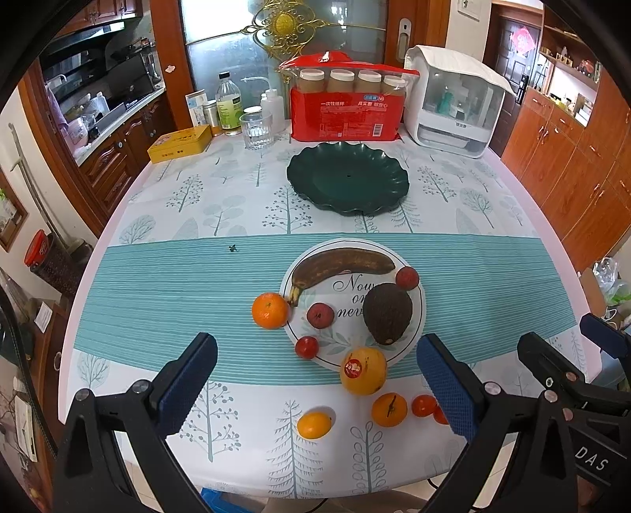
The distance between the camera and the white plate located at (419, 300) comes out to 12.6 in.
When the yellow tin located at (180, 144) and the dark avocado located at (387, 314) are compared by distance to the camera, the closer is the dark avocado.
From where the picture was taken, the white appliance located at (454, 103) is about 17.7 in away.
